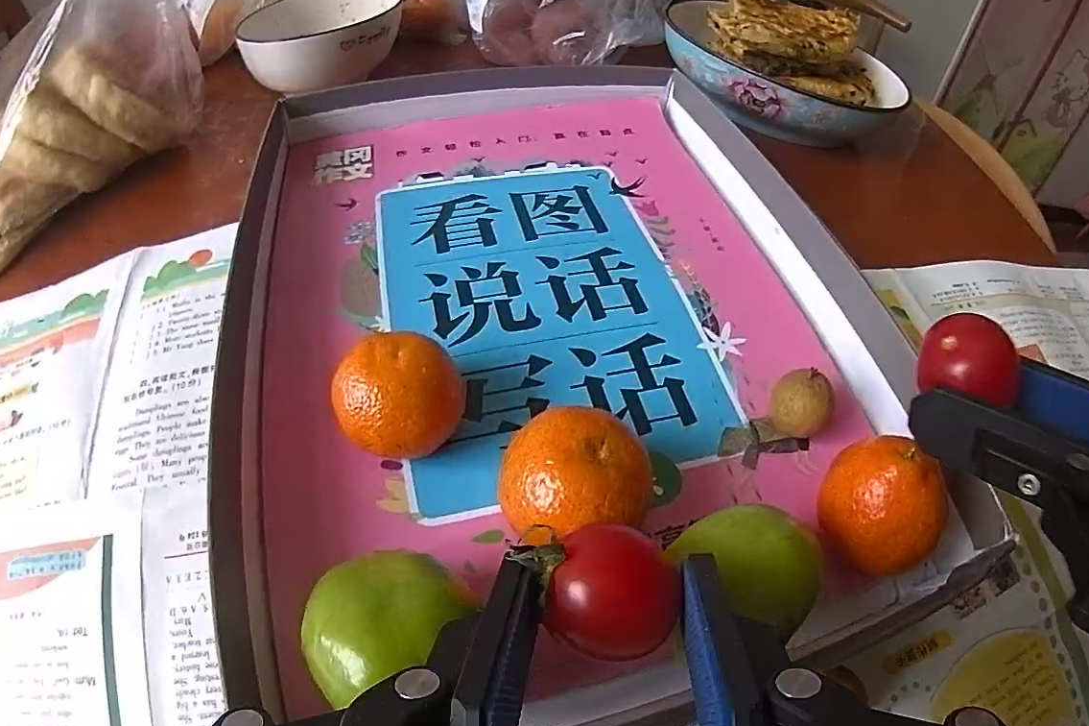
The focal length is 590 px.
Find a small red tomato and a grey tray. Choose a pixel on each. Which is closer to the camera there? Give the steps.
Small red tomato: at (610, 593), depth ≈ 10.6 cm
Grey tray: at (244, 301), depth ≈ 17.8 cm
Comparison: 10.6 < 17.8
Closer: small red tomato
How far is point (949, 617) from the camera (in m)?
0.181
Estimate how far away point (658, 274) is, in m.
0.237
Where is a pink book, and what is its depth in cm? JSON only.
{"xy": [532, 262], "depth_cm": 23.0}
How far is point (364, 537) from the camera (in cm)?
15.9
